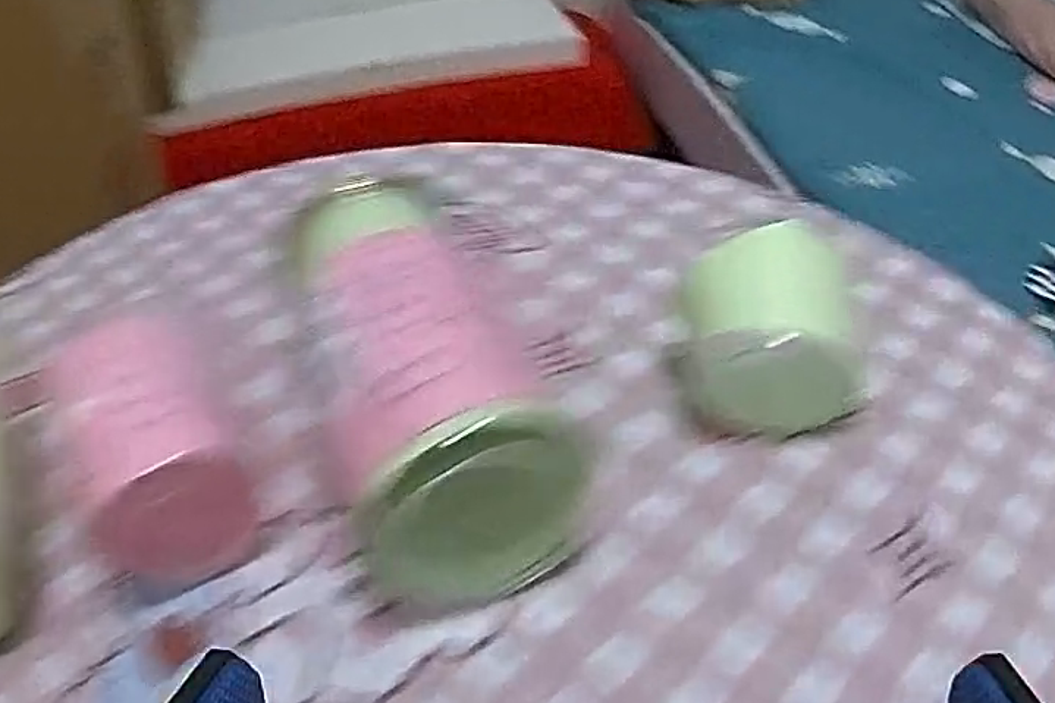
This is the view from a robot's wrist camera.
What's the actual width across the green cup near (771, 358)? -> 5.7 cm.
Which has more distance from the camera: the small pink can near (160, 483) or the green cup near (771, 358)? -> The green cup.
Estimate the distance that separates the small pink can near (160, 483) and the green cup near (771, 358). -> 18.2 cm.
